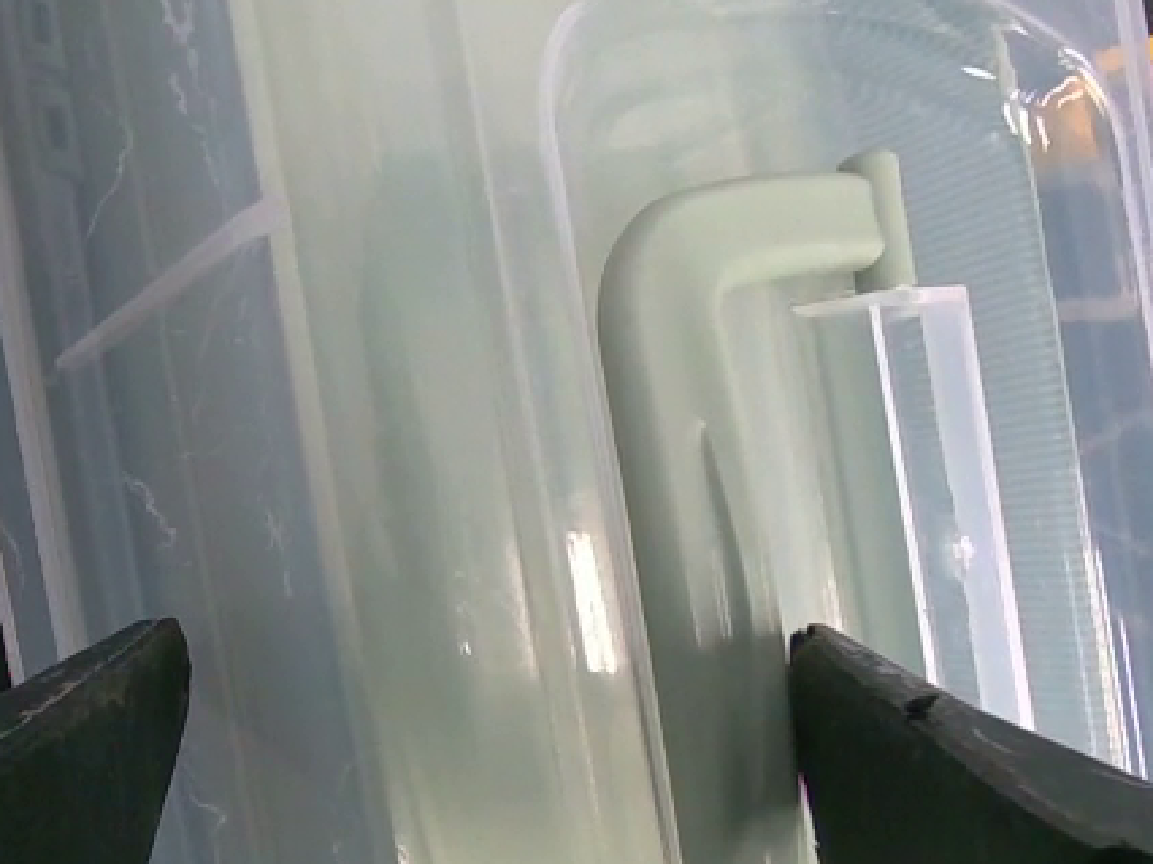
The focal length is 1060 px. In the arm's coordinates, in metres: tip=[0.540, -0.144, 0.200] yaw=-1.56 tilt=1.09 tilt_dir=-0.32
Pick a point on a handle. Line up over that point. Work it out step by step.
Handle: at (702, 502)
Spot straight below the gripper: (480, 650)
Error right in the picture: about 0.022 m
Error up in the picture: about 0.020 m
Picture right, in the arm's axes = (cos(yaw), sin(yaw)) = (cos(-1.56), sin(-1.56)) = (0.011, -1.000)
Picture up, in the arm's axes = (-sin(yaw), cos(yaw)) = (1.000, 0.011)
Move = error right * picture right + error up * picture up = 0.022 * (0.011, -1.000) + 0.020 * (1.000, 0.011) = (0.020, -0.022) m
New position = tip + move = (0.540, -0.144) + (0.020, -0.022) = (0.560, -0.166) m
Distance to move = sqrt(0.020^2 + (-0.022)^2) = 0.030 m
Lined up before moving (within 0.02 m)? 0.030 >= 0.02, so no
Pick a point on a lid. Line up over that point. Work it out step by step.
Lid: at (523, 285)
Spot straight below the gripper: (480, 650)
Error right in the picture: about -0.007 m (measured parallel to the ground, though from here the point appears right of the landing spot)
Error up in the picture: about 0.046 m
Picture right, in the arm's axes = (cos(yaw), sin(yaw)) = (cos(-1.56), sin(-1.56)) = (0.011, -1.000)
Picture up, in the arm's axes = (-sin(yaw), cos(yaw)) = (1.000, 0.011)
Move = error right * picture right + error up * picture up = -0.007 * (0.011, -1.000) + 0.046 * (1.000, 0.011) = (0.046, 0.008) m
New position = tip + move = (0.540, -0.144) + (0.046, 0.008) = (0.586, -0.136) m
Distance to move = sqrt(0.046^2 + 0.008^2) = 0.047 m
Lined up before moving (within 0.02 m)? 0.047 >= 0.02, so no
